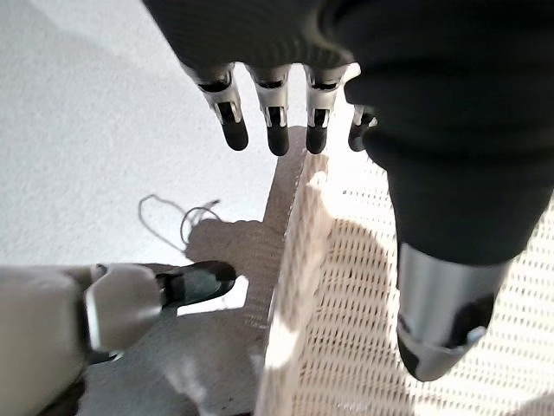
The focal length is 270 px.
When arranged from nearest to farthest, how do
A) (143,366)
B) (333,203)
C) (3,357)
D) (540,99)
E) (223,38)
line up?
(540,99) < (223,38) < (3,357) < (333,203) < (143,366)

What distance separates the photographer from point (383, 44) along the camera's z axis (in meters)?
0.05

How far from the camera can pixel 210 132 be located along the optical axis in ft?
1.72

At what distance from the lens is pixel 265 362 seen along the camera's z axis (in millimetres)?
167

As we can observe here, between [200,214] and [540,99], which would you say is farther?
[200,214]

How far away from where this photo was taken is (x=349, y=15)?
52 millimetres

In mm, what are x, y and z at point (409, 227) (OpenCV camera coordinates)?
(31, 1, 67)

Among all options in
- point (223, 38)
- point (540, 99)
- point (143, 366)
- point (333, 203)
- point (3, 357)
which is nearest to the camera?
point (540, 99)

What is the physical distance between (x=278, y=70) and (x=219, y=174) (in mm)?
419

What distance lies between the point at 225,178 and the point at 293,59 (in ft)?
1.52

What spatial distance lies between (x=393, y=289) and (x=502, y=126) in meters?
0.18

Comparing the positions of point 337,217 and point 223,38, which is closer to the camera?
point 223,38

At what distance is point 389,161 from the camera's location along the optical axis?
0.204 ft

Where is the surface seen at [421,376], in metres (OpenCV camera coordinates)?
(0.045, 0.050, 0.089)

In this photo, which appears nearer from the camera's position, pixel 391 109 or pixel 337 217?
pixel 391 109

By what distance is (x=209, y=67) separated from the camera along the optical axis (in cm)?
9.0

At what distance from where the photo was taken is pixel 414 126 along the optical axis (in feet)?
0.18

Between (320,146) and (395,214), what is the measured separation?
11.0cm

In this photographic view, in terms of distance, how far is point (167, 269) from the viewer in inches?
20.08

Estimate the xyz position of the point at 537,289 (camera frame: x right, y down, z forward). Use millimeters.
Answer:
(205, 53, 217)

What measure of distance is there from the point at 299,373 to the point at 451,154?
189 millimetres

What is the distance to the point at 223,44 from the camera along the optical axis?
0.07 metres

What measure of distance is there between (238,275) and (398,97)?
1.618 ft
